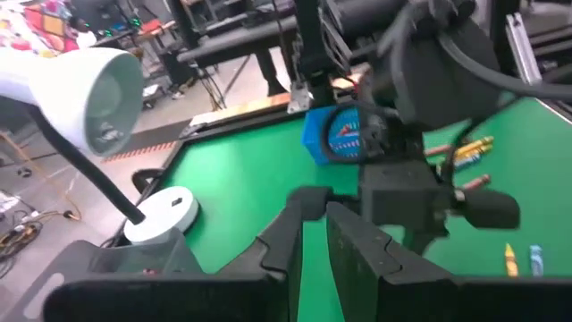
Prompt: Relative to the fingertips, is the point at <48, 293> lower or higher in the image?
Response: Lower.

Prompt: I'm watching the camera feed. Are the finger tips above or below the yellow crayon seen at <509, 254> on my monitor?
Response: Above.

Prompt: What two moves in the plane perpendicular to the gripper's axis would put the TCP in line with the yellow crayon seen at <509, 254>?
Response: Right 0.211 meters / down 0.128 meters.

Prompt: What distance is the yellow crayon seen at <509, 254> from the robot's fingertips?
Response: Roughly 0.285 meters.

